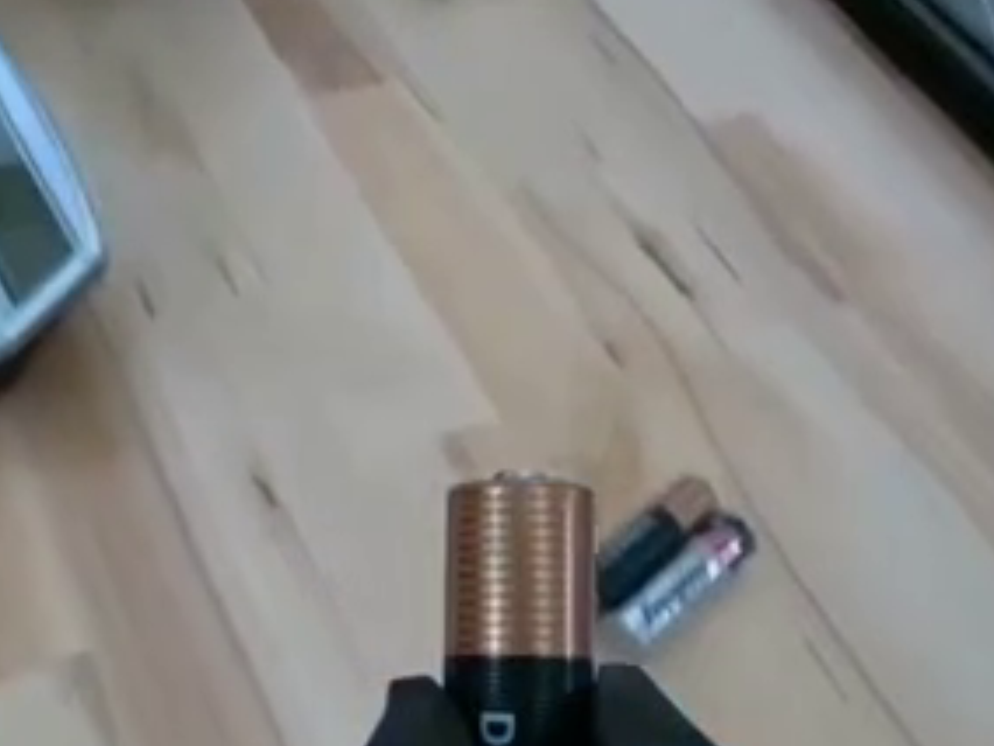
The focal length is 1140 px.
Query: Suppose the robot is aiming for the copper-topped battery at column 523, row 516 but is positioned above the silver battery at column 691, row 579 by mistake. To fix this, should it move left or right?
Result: Left.
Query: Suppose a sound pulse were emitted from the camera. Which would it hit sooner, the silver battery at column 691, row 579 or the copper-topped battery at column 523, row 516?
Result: The copper-topped battery.
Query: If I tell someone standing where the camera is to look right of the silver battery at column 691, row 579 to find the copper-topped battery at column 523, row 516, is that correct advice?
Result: No.
